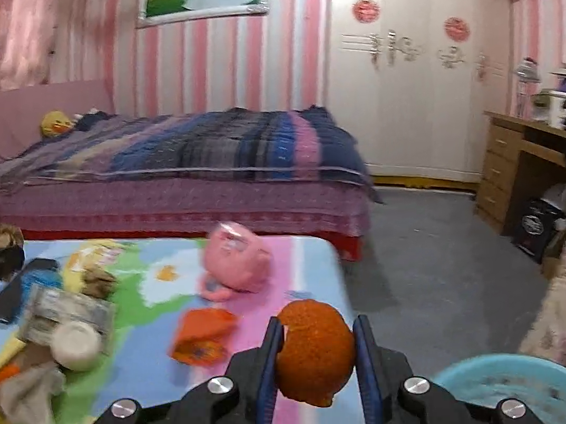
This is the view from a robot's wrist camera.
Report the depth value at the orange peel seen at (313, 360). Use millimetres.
Looks like 107 mm.
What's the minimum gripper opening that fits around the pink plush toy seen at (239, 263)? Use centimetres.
I'd put it at 9.0 cm.
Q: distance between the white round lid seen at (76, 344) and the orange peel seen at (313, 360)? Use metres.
Best guess: 0.309 m.
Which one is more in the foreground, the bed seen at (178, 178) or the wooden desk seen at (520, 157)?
the bed
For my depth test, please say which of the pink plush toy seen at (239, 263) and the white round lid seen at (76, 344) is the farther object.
It would be the pink plush toy.
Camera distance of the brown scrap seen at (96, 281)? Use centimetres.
Roughly 35.3 cm.
